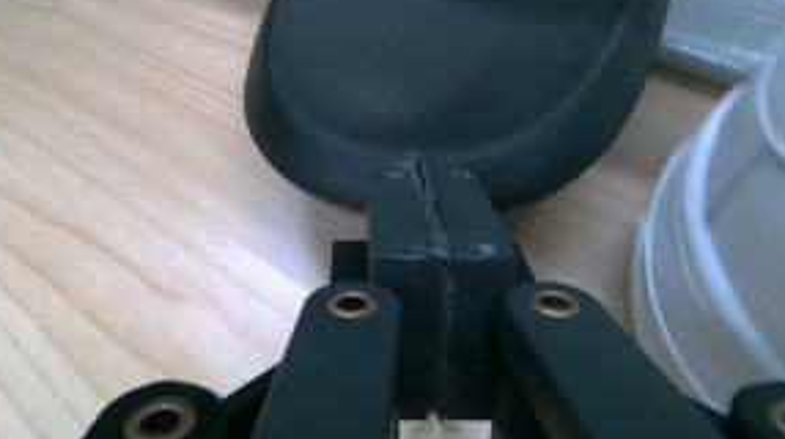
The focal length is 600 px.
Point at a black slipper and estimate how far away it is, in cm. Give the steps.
Location: (465, 17)
Edge pixels: (264, 27), (660, 27)
Span in the image = 660 − 264 = 396 px
Real span ≈ 7.5 cm
Distance from the camera = focal length × real span ÷ span in the image = 600 × 7.5 ÷ 396 = 11.4 cm
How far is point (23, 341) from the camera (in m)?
0.150
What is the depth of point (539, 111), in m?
0.097
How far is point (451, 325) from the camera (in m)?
0.076
